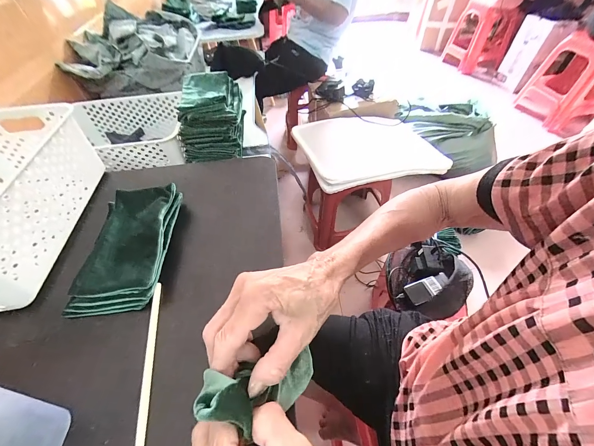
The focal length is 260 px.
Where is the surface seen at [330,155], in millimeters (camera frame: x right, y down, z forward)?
(172, -348, 1315)

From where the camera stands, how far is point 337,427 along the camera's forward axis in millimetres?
655

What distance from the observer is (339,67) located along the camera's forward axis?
1693mm

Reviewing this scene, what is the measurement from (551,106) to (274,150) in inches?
93.10

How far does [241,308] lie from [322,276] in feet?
0.235

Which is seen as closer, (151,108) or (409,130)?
(151,108)

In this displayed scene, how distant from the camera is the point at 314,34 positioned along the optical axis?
1246 mm

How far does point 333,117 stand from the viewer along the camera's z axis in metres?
1.113

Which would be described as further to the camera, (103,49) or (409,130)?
(409,130)

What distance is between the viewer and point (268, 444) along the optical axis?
0.517 ft

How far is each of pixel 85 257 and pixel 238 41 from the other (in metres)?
1.063

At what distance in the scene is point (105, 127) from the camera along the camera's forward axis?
68.4 cm

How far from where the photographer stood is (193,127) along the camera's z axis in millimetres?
515

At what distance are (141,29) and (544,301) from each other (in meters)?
1.025

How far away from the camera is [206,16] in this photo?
4.438ft

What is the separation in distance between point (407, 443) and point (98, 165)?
626mm

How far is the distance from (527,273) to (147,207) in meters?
0.454

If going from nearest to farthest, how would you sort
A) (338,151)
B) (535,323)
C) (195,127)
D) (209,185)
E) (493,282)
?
(535,323)
(209,185)
(195,127)
(493,282)
(338,151)

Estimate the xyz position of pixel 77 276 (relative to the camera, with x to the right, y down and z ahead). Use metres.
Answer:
(-0.277, 0.067, 0.322)

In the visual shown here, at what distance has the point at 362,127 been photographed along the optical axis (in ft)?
4.112

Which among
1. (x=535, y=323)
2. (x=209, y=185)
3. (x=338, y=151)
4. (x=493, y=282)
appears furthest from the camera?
(x=338, y=151)

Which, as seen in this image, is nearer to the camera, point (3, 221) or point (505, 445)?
point (505, 445)

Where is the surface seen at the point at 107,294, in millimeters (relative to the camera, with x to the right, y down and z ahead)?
(-222, 83, 299)
